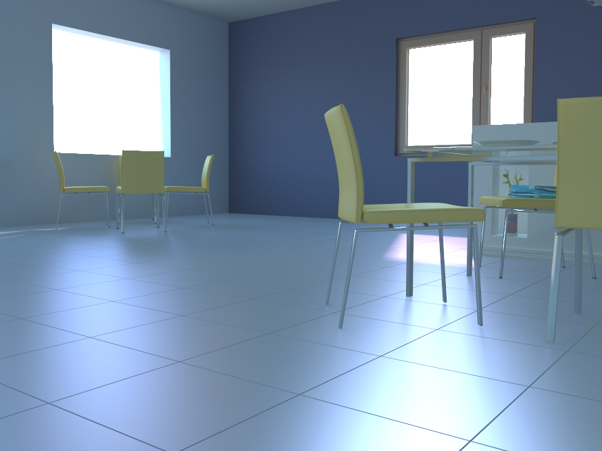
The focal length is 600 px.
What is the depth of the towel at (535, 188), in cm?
300.8
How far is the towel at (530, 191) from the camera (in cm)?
301.1
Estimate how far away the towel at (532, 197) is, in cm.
301.5
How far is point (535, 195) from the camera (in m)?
2.997
